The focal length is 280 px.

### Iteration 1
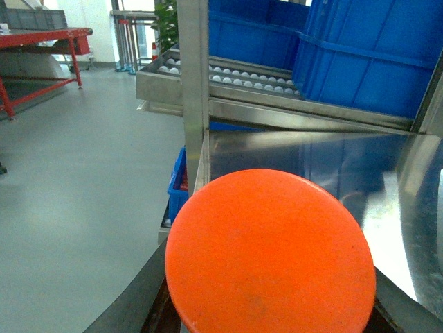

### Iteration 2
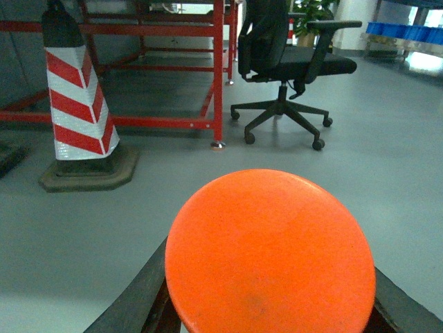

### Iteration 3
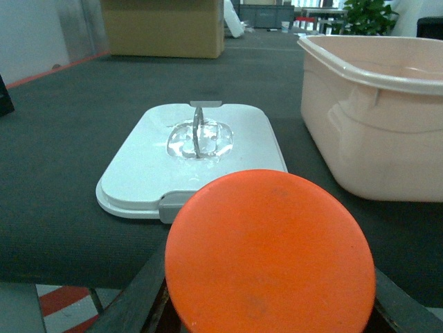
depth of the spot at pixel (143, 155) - 0.397 metres
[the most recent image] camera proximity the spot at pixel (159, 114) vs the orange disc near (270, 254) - the orange disc near (270, 254)
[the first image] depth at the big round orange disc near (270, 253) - 0.063 metres
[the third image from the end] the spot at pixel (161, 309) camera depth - 0.067 metres
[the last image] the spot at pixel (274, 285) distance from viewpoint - 0.059 metres
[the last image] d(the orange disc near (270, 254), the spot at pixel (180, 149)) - 0.371 metres
